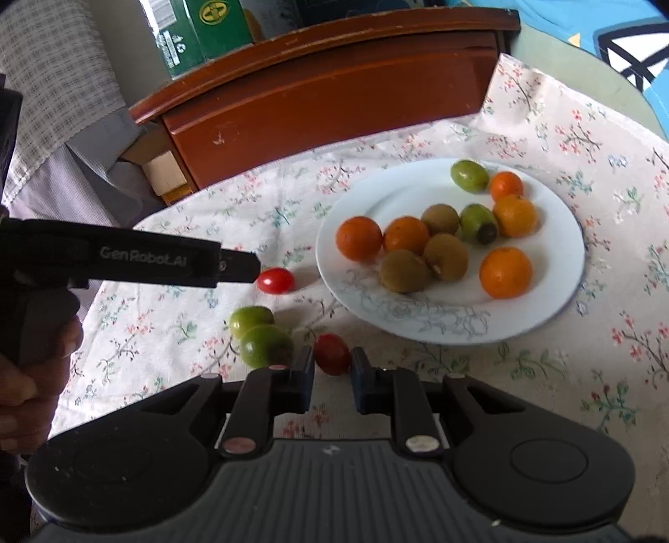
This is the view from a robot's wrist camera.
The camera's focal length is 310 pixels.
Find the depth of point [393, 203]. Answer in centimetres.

Roughly 26.5 centimetres.

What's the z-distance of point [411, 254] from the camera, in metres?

About 0.187 metres.

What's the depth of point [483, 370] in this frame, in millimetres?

It's 150 millimetres away.

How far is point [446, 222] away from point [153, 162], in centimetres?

They're about 52.6 centimetres apart.

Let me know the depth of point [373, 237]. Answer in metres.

The depth is 0.207 metres.

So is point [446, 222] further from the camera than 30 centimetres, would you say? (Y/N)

N

